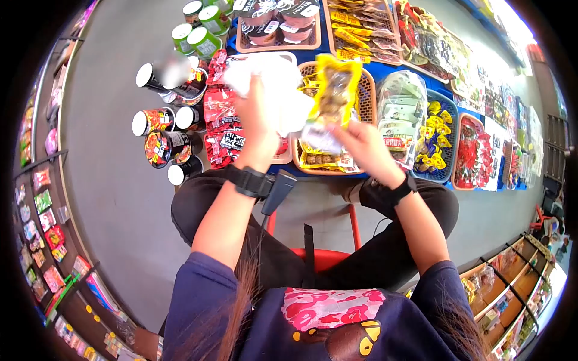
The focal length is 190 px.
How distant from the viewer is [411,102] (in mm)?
442

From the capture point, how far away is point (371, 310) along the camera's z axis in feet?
0.65

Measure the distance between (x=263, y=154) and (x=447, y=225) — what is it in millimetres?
378

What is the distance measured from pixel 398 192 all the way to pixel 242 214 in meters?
0.23

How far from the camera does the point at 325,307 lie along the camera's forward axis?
0.23 meters

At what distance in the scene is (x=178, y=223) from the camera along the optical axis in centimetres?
26.6

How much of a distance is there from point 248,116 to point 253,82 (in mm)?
50

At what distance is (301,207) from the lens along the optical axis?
0.82 metres

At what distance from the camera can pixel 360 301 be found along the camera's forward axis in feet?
0.76

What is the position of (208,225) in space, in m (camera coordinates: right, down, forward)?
(-0.122, 0.044, 0.237)

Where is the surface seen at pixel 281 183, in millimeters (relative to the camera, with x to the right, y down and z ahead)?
(-20, -14, 270)

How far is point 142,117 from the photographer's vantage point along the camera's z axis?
1.063 ft

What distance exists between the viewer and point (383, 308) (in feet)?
0.64

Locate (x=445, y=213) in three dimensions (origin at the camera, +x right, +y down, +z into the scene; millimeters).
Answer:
(302, 40, 280)

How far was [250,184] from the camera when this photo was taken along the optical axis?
0.24m
